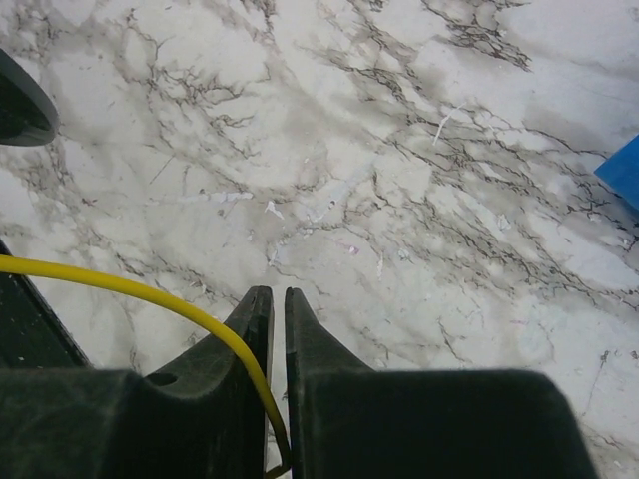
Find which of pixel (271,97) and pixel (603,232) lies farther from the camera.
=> pixel (271,97)
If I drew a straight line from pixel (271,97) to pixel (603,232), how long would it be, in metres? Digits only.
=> 0.251
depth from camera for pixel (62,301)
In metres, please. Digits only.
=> 0.321
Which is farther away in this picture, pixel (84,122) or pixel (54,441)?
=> pixel (84,122)
